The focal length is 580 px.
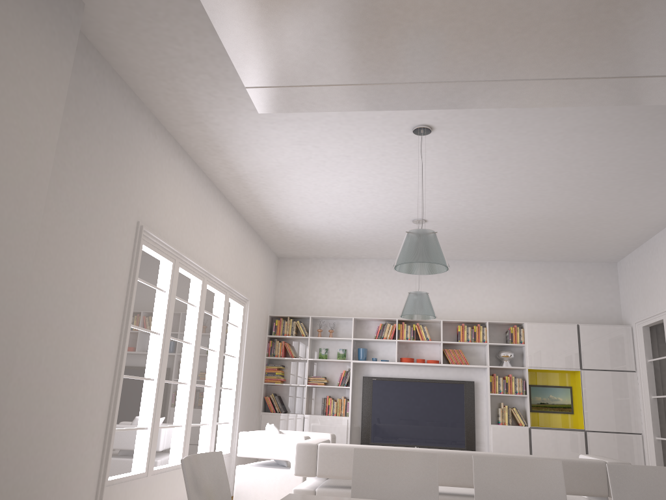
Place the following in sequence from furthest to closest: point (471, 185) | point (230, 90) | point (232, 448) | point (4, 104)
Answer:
point (232, 448), point (471, 185), point (230, 90), point (4, 104)

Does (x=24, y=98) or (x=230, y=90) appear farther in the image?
(x=230, y=90)

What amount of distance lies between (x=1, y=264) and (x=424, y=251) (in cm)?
287

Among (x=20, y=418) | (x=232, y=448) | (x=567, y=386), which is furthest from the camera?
(x=567, y=386)

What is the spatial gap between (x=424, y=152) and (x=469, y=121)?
697 mm

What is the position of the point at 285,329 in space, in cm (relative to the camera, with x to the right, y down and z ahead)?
(-73, 143, 897)

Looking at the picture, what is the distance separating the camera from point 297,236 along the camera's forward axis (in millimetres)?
8382

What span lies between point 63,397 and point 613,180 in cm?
534

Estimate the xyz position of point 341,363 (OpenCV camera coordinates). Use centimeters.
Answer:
(13, 195, 896)

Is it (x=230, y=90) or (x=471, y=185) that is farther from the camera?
(x=471, y=185)

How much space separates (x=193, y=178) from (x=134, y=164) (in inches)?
49.8

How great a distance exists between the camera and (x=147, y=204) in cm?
490

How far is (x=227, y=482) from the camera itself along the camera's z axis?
2.58 metres

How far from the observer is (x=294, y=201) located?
22.9 ft

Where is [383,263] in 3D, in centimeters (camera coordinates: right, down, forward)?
(82, 43, 942)

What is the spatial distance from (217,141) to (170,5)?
6.35 ft

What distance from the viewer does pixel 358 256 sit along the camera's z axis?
936 cm

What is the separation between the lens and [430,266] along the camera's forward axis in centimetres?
485

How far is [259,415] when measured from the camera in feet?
28.0

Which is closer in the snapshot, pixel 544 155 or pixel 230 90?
pixel 230 90

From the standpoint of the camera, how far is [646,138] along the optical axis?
4.98m

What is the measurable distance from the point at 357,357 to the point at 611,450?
3726 millimetres

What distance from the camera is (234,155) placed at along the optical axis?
577 cm
